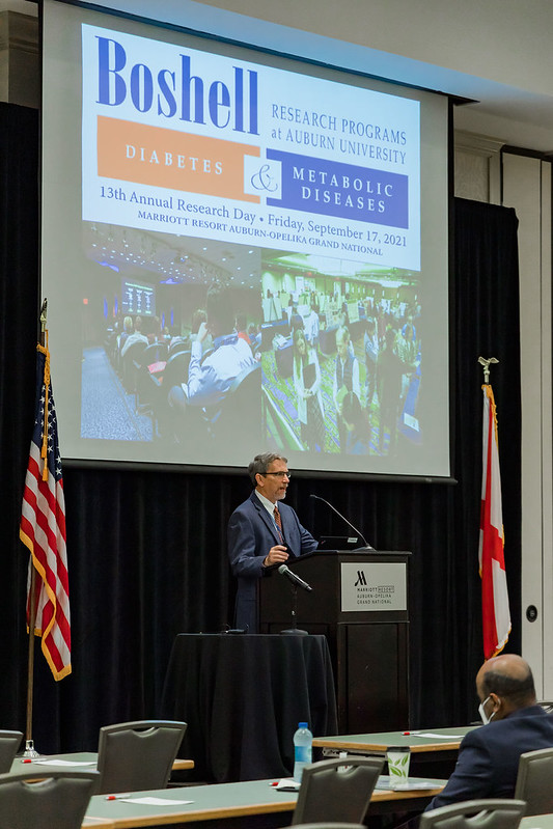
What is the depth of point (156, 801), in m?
6.609
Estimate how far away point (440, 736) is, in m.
9.472
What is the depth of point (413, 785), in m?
7.104
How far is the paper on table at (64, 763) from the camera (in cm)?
815.3
